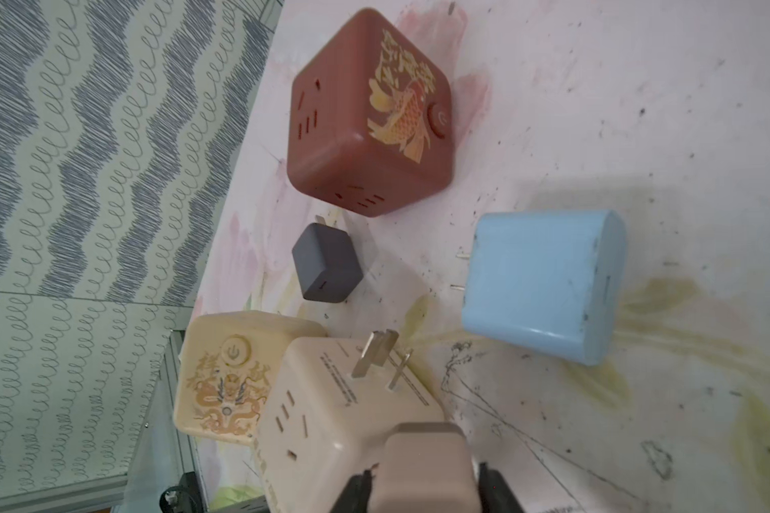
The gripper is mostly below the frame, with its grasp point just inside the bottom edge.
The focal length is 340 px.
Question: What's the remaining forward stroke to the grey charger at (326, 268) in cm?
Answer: 11.1 cm

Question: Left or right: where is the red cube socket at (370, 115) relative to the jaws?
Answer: left

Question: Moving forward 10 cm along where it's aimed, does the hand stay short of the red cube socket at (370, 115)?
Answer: no

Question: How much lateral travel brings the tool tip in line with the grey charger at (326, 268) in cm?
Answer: 5.3 cm left

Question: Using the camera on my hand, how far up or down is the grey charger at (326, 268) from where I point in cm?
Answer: 1.8 cm up

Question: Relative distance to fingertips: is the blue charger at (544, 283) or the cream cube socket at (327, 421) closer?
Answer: the cream cube socket

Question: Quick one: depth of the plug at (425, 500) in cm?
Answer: 8.0 cm

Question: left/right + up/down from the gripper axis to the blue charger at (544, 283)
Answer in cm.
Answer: 3.6 cm right, 4.6 cm up

